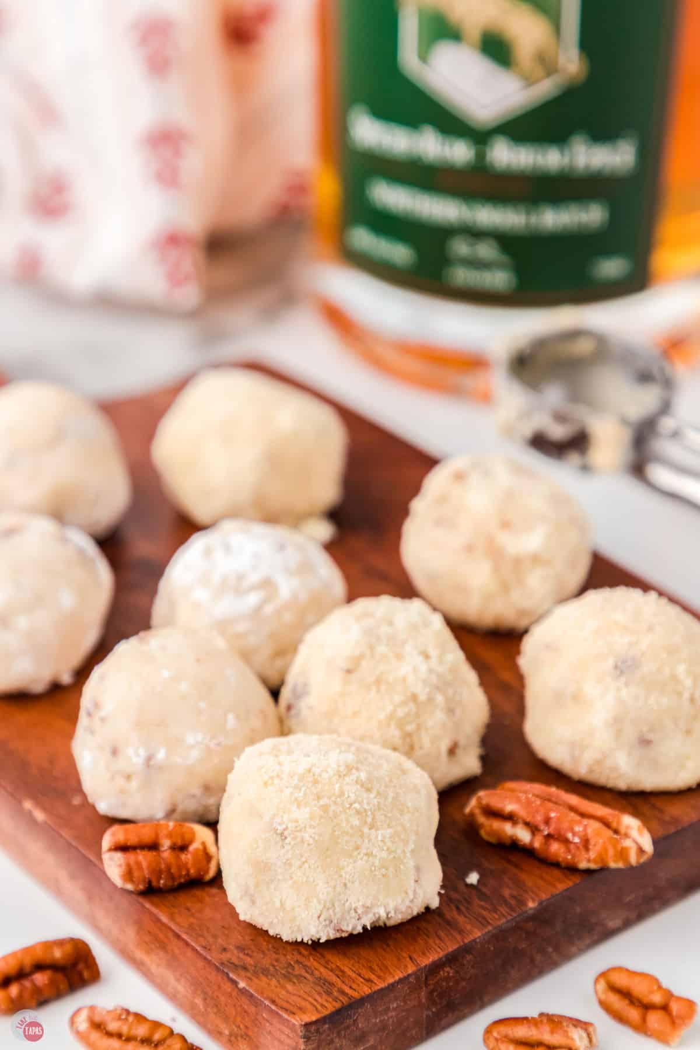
> What distance separates the pecan half located at (559, 826) from the powdered sugar coated ball located at (328, 838)?
A) 0.022 m
B) 0.013 m
C) 0.062 m
D) 0.036 m
D) 0.036 m
> Need depth of the pecan half located at (559, 826) from the camera.
A) 0.048 m
B) 0.090 m
C) 0.317 m
D) 0.169 m
C) 0.317 m
> depth from camera for the powdered sugar coated ball located at (328, 838)
A) 0.303 m
B) 0.209 m
A) 0.303 m
> Let me know whether the point at (294, 720) is farther from the camera than 0.8 m.
A) Yes
B) No
B) No
